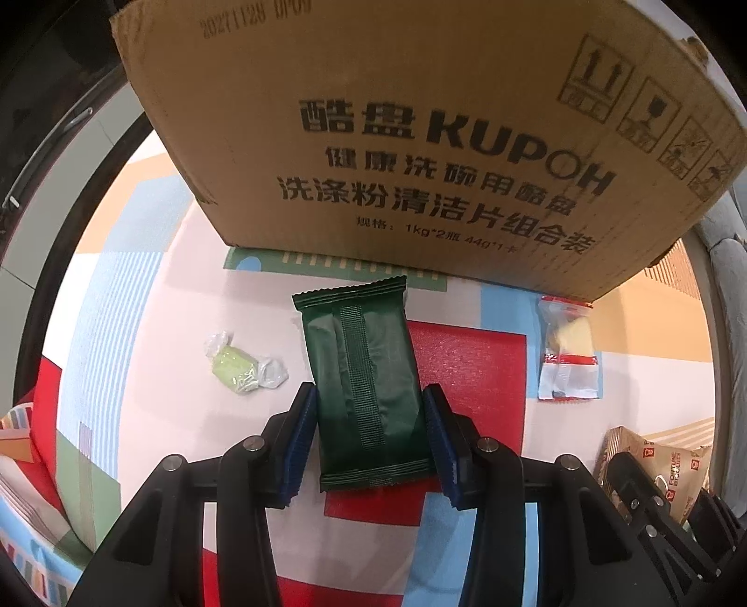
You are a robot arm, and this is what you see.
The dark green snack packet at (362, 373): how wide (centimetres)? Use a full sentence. A gripper closing on the dark green snack packet at (362, 373) needs an opening of about 4.2 cm.
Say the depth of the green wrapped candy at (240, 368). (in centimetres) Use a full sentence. In this image, the depth of the green wrapped candy at (240, 368) is roughly 13.2 cm.
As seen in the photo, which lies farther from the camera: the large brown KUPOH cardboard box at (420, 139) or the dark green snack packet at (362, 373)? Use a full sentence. Of the large brown KUPOH cardboard box at (420, 139) and the dark green snack packet at (362, 373), the camera is farther from the dark green snack packet.
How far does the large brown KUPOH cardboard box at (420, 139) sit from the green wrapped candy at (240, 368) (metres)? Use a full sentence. Between the green wrapped candy at (240, 368) and the large brown KUPOH cardboard box at (420, 139), the distance is 0.127 m.
